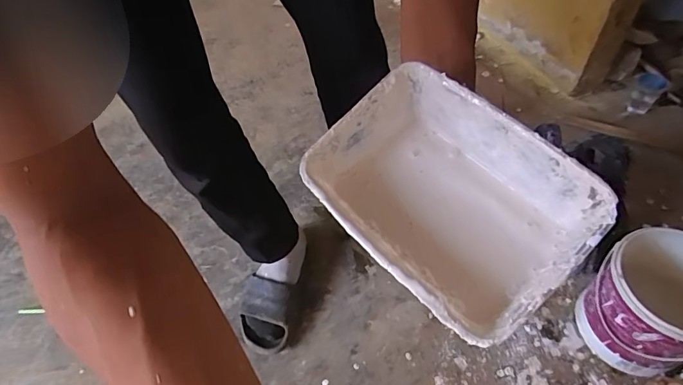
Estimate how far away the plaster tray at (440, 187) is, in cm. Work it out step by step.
Edges: (363, 98), (562, 284)
Actual size ≈ 18.1 cm
Size in pixels = sqrt((562 - 363)^2 + (284 - 98)^2) = 272 px
Focal length ≈ 430 px
Depth = focal length * actual size / size in pixels = 430 * 18.1 / 272 = 28.6 cm
